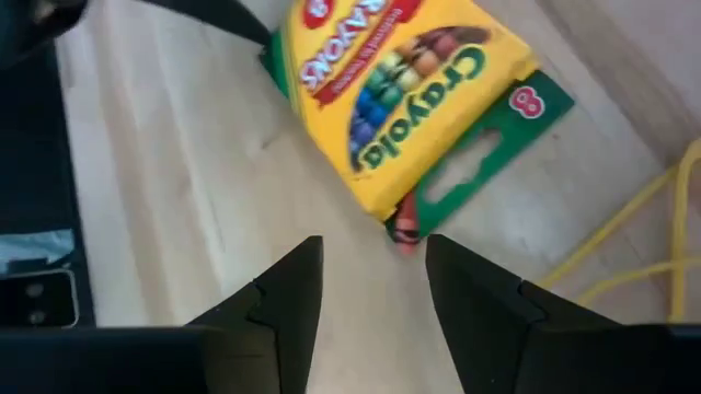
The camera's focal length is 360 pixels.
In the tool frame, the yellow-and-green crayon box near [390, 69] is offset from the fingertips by 0.4 cm to the right, 5.3 cm up and 3.8 cm forward.
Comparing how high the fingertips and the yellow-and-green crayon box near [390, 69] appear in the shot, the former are lower.
